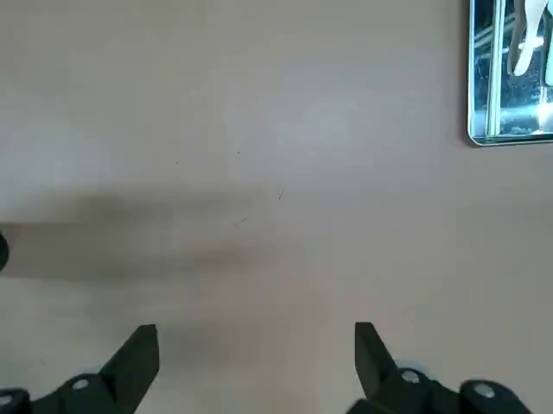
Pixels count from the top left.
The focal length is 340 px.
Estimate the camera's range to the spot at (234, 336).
Around 0.599 meters.
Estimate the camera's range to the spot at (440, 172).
Around 0.562 meters.
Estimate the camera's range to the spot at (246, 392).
Around 0.615 meters.
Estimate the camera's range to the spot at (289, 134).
Around 0.550 meters.
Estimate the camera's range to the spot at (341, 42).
Around 0.531 meters.
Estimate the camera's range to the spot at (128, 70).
Around 0.532 meters.
